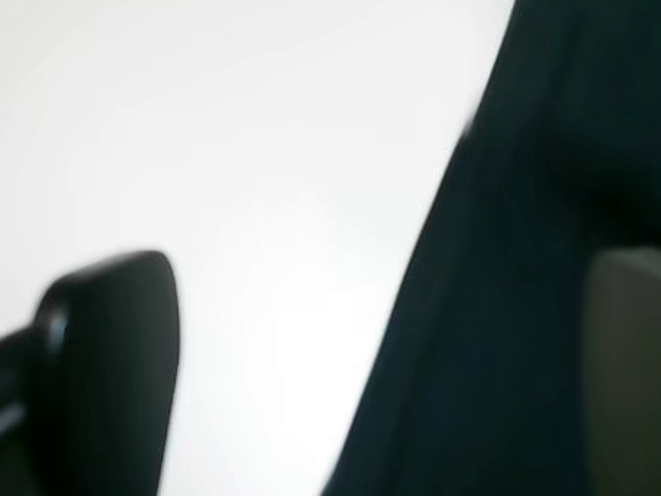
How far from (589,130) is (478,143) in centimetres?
3.6

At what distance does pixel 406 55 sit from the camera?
0.296 m

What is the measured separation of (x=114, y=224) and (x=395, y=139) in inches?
3.76

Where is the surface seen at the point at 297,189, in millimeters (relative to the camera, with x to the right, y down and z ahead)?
(-10, -18, 256)

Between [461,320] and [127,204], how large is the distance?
0.108m

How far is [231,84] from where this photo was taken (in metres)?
0.283

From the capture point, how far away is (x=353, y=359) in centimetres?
21.9

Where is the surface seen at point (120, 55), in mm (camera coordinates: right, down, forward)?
(-72, -65, 289)

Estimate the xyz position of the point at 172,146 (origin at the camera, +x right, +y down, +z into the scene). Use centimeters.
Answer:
(-5.0, -3.2, 26.5)

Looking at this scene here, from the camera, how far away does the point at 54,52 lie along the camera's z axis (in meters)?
0.288

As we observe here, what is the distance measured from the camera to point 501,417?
21.0 centimetres

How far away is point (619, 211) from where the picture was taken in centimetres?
23.5

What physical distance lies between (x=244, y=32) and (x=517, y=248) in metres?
0.132

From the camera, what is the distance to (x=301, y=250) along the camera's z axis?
241 millimetres

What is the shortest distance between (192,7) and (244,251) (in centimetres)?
11.3

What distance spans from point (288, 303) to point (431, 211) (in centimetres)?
5.7

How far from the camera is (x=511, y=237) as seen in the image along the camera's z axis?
0.786ft

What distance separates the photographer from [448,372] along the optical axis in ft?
0.714
